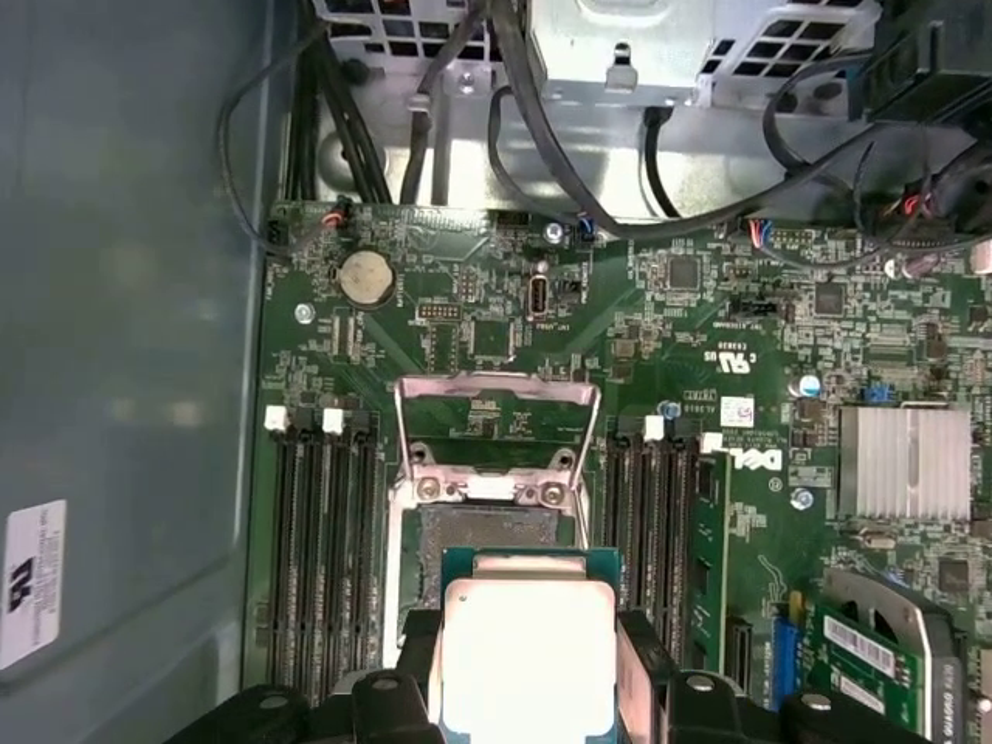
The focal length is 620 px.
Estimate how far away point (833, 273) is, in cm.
24.1
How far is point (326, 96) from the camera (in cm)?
24.9
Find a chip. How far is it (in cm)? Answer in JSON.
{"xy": [828, 303], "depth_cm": 24.0}
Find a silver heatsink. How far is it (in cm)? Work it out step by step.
Pixel: (904, 456)
Edge pixels: (841, 462), (970, 465)
Apparent size = sqrt((970 - 841)^2 + (465 - 462)^2) = 129 px
Physical size ≈ 4.7 cm
Depth = focal length * physical size / apparent size = 620 * 4.7 / 129 = 22.6 cm
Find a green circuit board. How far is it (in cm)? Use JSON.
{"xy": [690, 321], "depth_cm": 23.9}
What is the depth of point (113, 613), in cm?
15.1
